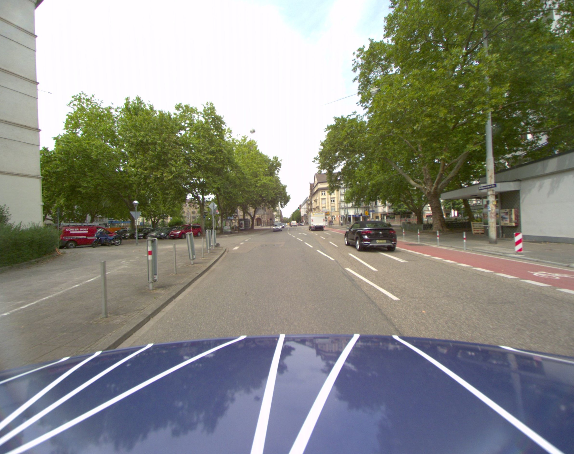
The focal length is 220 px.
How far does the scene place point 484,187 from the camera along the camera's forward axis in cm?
1226

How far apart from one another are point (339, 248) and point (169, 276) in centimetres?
828

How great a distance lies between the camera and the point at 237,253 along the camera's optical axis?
38.7 feet

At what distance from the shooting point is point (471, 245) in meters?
12.0

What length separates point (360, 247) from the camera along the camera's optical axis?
1206cm

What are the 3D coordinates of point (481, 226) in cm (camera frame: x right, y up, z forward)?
(1445, 4, 1673)

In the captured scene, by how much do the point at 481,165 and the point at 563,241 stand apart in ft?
71.8

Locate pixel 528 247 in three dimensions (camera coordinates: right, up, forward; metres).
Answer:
(11.08, -0.94, 10.34)

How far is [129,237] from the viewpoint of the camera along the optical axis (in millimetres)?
30426

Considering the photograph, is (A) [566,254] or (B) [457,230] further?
(B) [457,230]

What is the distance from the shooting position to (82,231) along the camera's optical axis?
18.2 meters

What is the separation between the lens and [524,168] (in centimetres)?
1281

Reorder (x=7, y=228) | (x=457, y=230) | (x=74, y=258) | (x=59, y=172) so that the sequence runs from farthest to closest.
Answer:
1. (x=59, y=172)
2. (x=457, y=230)
3. (x=74, y=258)
4. (x=7, y=228)

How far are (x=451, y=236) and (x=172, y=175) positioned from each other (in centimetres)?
2571

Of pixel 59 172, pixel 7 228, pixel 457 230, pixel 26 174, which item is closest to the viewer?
pixel 7 228

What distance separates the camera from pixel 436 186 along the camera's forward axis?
19.1 m

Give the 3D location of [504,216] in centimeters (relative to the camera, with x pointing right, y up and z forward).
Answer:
(1361, 69, 1410)

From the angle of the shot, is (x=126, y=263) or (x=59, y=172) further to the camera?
(x=59, y=172)

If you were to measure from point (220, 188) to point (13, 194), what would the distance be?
18.5 meters

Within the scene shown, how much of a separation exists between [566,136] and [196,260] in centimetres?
2051

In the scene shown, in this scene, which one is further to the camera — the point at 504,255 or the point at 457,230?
the point at 457,230

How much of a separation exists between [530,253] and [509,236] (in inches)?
272

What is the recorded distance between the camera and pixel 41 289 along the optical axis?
5.57 m
